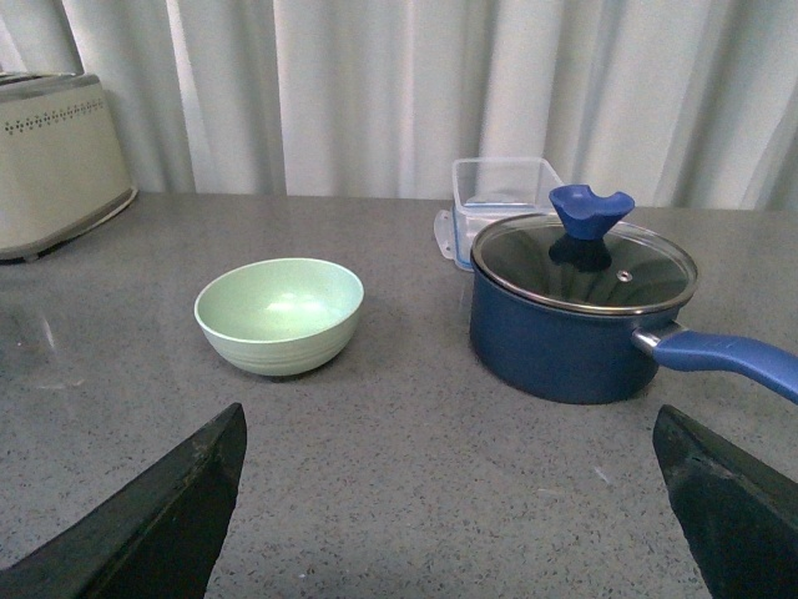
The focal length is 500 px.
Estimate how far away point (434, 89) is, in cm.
68.3
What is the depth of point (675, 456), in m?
0.093
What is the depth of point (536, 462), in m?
0.328
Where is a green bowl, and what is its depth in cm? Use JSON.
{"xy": [276, 317], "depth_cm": 45.8}
